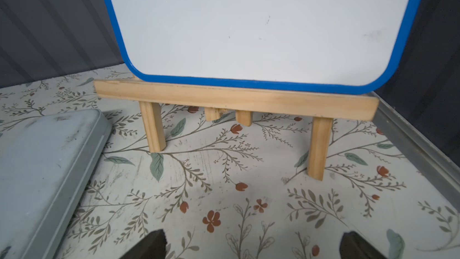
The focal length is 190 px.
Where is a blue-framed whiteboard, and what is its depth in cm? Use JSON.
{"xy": [256, 24], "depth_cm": 12.6}
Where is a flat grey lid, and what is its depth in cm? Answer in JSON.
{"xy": [41, 173], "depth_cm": 17.1}
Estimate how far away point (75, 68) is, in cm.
37.3
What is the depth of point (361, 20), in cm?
11.3
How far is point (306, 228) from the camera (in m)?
0.16
